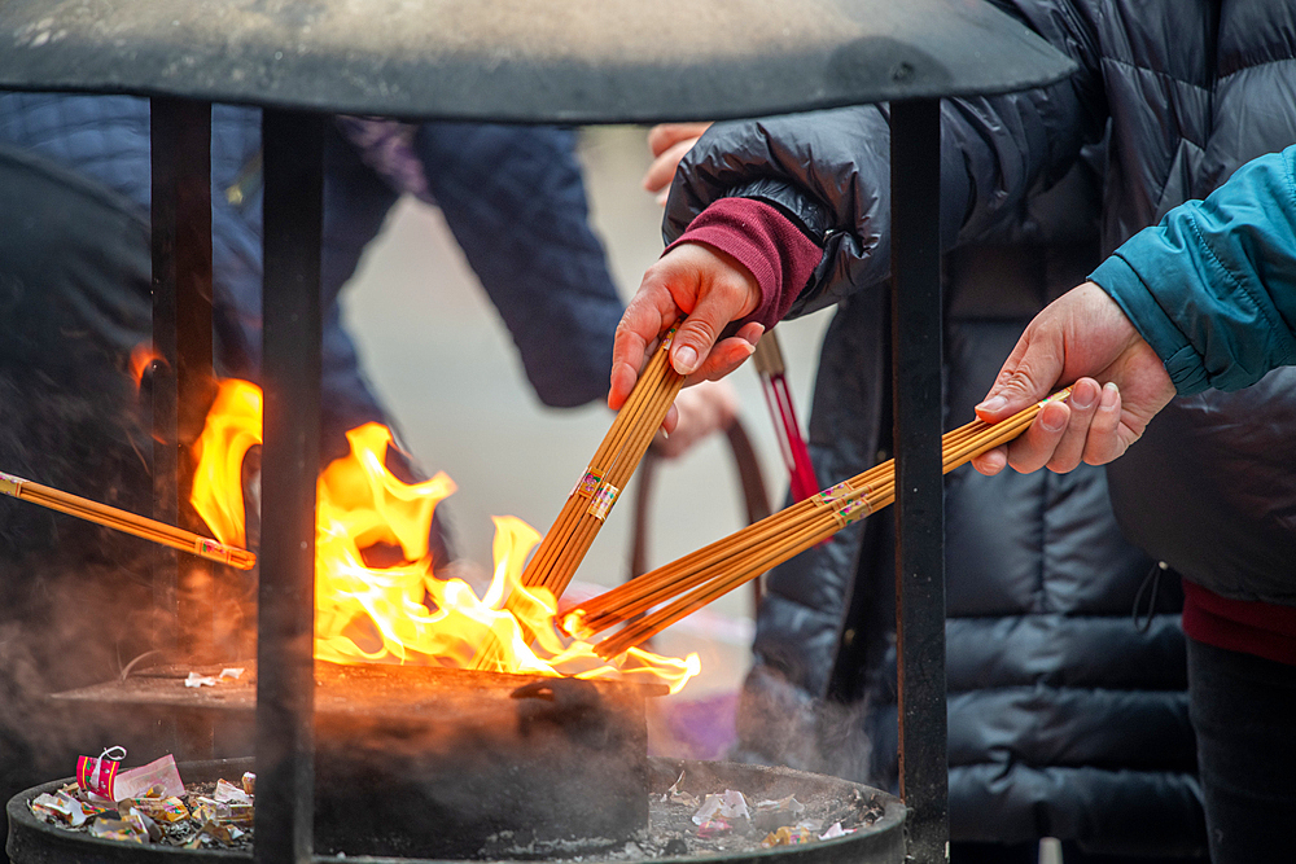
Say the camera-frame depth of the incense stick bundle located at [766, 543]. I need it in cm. 97.4 cm.
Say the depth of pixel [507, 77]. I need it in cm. 79.8 cm.
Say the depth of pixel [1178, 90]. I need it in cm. 108.8 cm.
